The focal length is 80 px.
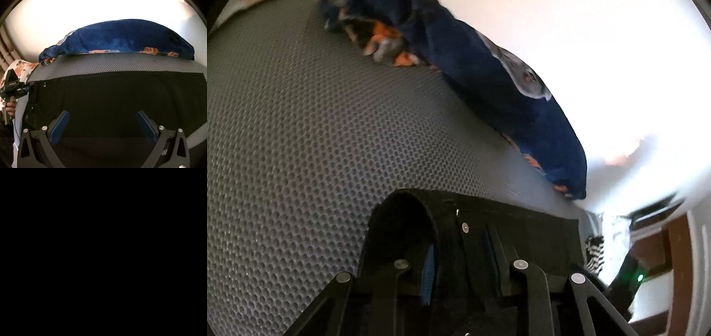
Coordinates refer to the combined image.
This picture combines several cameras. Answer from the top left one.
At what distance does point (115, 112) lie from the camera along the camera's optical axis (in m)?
0.156

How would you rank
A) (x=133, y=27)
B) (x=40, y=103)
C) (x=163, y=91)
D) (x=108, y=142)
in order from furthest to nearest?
1. (x=40, y=103)
2. (x=133, y=27)
3. (x=163, y=91)
4. (x=108, y=142)

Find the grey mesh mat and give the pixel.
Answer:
(103,64)

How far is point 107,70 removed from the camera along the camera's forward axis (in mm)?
229

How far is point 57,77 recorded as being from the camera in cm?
26.9

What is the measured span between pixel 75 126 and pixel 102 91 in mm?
103

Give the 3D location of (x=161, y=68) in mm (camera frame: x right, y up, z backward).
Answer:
(173, 57, -188)

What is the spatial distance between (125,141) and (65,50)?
14.22 inches

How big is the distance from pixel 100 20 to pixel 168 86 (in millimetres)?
330

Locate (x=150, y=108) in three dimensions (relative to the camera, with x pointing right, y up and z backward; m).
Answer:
(0.098, -0.043, -0.142)

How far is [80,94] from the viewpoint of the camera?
0.658ft

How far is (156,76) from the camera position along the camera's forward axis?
0.179 metres

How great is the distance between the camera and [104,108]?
167mm

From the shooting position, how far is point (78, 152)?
11.7 centimetres

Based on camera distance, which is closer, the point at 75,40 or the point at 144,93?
the point at 144,93

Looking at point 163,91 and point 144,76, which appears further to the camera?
point 144,76

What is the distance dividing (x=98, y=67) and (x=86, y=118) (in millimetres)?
152

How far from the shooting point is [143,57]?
0.225 meters
